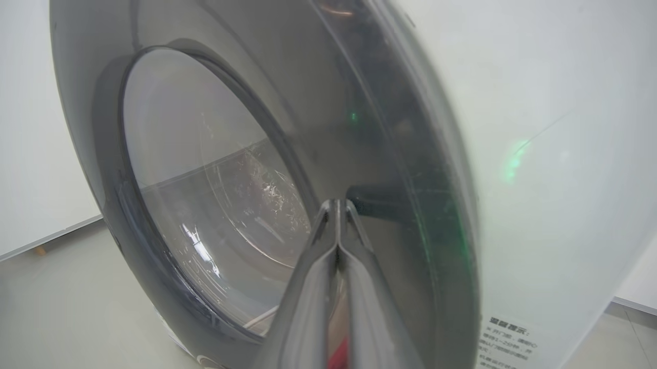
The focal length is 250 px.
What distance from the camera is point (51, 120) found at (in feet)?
2.058

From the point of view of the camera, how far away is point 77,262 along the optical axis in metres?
0.725

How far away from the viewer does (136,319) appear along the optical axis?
58.0cm

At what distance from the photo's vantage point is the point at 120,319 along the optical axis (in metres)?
0.578

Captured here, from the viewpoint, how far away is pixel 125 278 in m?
0.691

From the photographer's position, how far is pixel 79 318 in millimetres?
569

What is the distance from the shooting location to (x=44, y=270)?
26.86 inches

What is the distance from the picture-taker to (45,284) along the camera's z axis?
642mm

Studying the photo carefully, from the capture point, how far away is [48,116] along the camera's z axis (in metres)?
0.615
